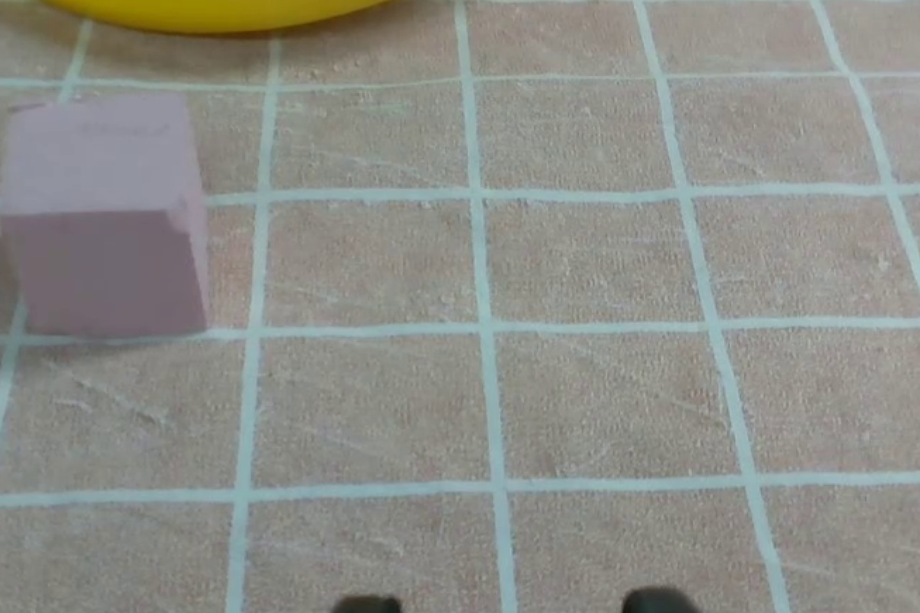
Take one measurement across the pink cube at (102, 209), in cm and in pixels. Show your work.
Actual span ≈ 4.8 cm
Opposite edges: (98, 99), (108, 336)
Apparent span = sqrt((108 - 98)^2 + (336 - 99)^2) = 237 px
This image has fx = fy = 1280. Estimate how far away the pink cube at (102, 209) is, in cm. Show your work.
Distance = focal length * actual span / apparent span = 1280 * 4.8 / 237 = 25.9 cm
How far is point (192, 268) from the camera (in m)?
0.250
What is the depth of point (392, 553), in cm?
23.0
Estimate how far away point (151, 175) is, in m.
0.244
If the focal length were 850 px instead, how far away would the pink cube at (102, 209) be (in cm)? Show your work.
Distance = focal length * actual span / apparent span = 850 * 4.8 / 237 = 17.2 cm
